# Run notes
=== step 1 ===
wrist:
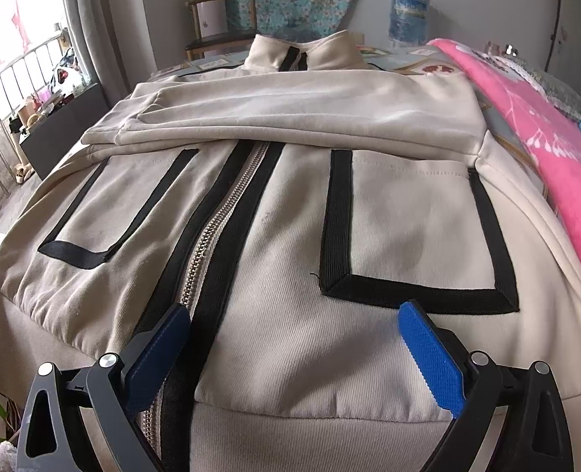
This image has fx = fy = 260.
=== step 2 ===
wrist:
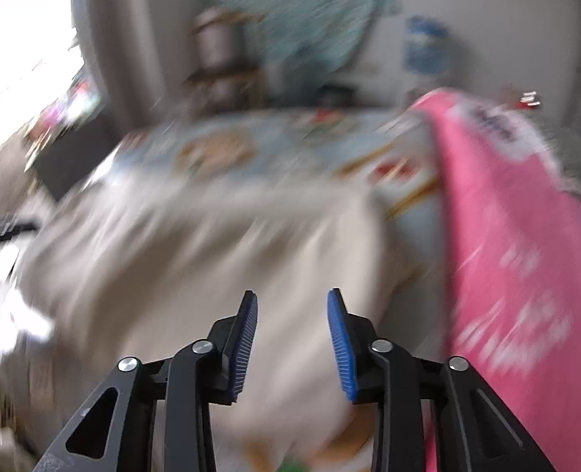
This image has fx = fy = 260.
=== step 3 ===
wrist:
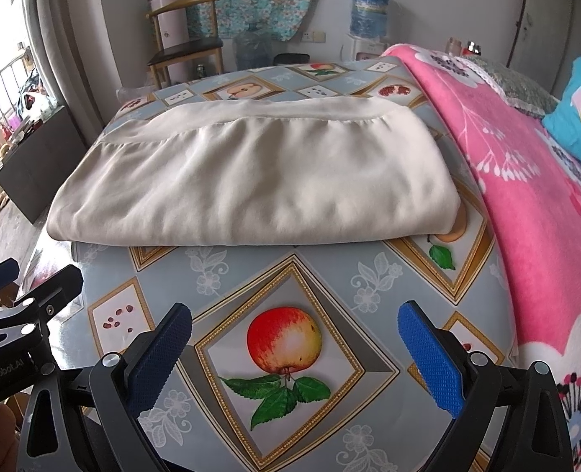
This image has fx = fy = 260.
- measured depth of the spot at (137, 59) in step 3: 1177 millimetres
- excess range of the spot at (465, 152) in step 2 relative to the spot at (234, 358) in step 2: 236 millimetres
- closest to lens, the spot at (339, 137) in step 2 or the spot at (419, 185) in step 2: the spot at (419, 185) in step 2
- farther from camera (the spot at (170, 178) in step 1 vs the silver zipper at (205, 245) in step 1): the spot at (170, 178) in step 1
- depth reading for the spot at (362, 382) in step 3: 157 millimetres
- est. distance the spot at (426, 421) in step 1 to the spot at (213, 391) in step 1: 90 millimetres
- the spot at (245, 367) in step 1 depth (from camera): 94 millimetres
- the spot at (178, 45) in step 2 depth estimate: 1228 millimetres
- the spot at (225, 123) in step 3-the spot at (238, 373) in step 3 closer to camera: the spot at (238, 373) in step 3
